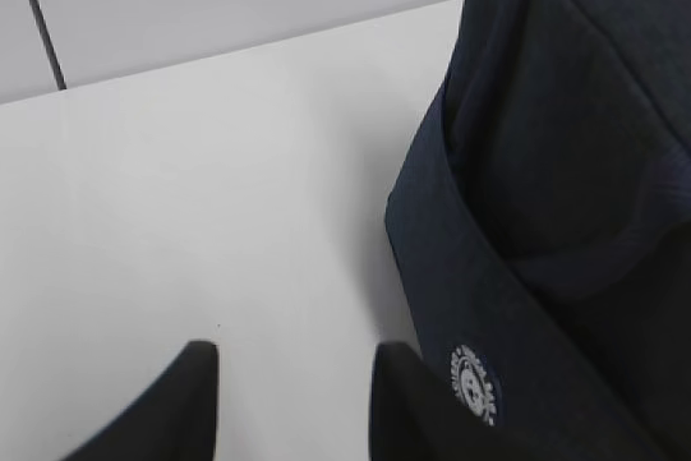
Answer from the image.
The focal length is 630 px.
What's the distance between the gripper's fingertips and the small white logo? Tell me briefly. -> 15.4 cm.
